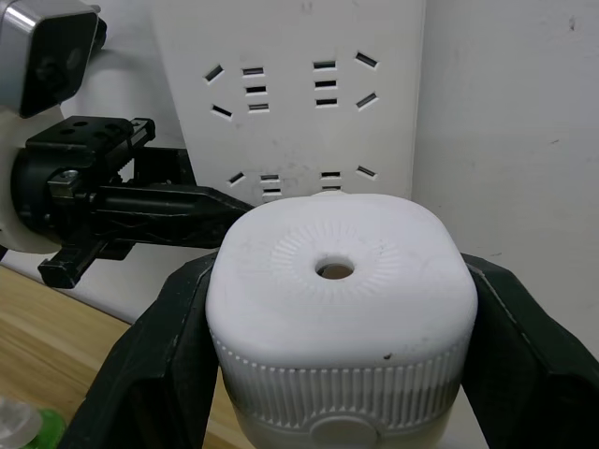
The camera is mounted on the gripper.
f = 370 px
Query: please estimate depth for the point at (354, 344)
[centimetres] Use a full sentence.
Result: The distance from the camera to the point at (354, 344) is 6.2 centimeters.
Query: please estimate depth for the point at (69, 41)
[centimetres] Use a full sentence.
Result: The distance from the camera to the point at (69, 41) is 13.2 centimeters.
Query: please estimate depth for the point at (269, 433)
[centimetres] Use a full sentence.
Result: The distance from the camera to the point at (269, 433) is 7.1 centimeters.
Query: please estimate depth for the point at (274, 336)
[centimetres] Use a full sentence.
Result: The distance from the camera to the point at (274, 336) is 6.4 centimeters.
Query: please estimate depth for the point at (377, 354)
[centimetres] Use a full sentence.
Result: The distance from the camera to the point at (377, 354) is 6.2 centimeters.
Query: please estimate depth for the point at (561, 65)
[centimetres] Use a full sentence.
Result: The distance from the camera to the point at (561, 65) is 14.6 centimeters.
